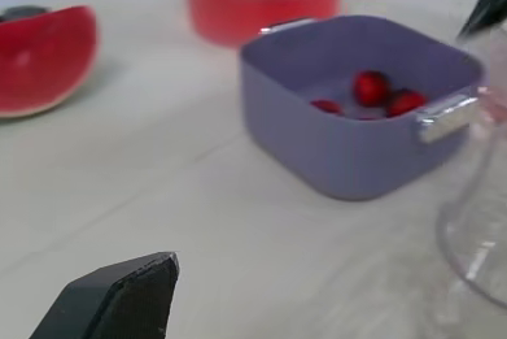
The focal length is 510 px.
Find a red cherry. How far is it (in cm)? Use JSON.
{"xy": [371, 88], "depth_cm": 40.4}
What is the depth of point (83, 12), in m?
0.40
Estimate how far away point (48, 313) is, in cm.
7.0
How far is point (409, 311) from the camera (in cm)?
25.7
